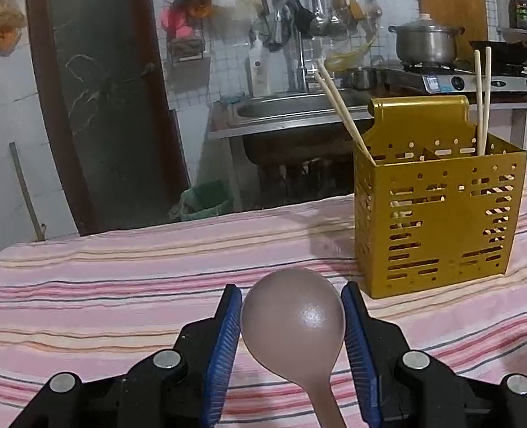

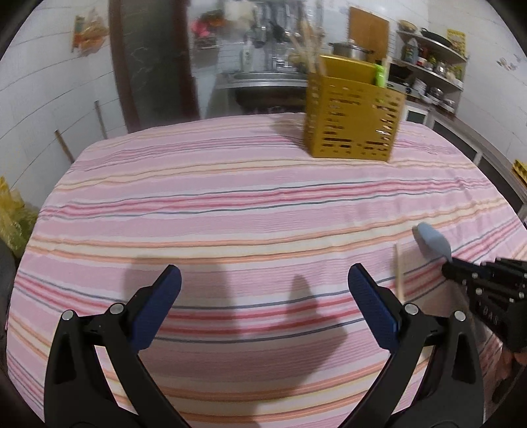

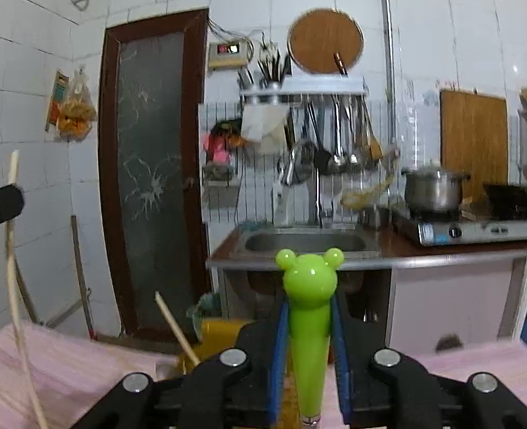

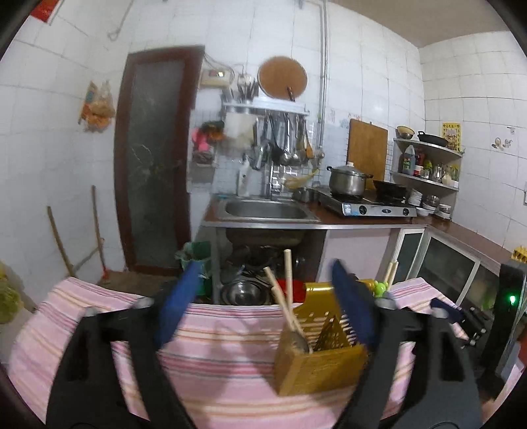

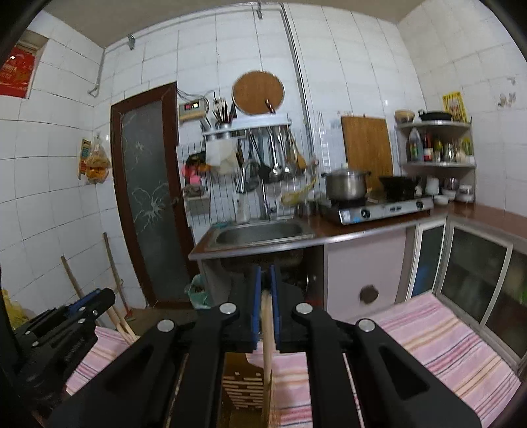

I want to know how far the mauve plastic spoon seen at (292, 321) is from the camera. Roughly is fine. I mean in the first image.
roughly 11 centimetres
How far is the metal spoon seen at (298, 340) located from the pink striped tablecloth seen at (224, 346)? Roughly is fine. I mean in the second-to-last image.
roughly 17 centimetres
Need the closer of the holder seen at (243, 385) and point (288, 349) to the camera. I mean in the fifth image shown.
point (288, 349)
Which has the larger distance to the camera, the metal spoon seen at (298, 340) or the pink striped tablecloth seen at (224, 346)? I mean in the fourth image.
the pink striped tablecloth
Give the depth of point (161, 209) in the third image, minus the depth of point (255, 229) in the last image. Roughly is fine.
55 centimetres
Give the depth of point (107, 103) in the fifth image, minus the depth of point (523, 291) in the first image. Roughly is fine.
91 centimetres
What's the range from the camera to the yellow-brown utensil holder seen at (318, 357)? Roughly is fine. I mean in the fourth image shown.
roughly 17 centimetres
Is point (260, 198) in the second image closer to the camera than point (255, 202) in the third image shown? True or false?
true
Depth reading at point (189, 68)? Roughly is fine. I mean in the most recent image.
roughly 118 centimetres
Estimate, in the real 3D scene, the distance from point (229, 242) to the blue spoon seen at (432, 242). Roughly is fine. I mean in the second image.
roughly 23 centimetres
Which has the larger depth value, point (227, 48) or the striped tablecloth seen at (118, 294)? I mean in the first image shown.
point (227, 48)
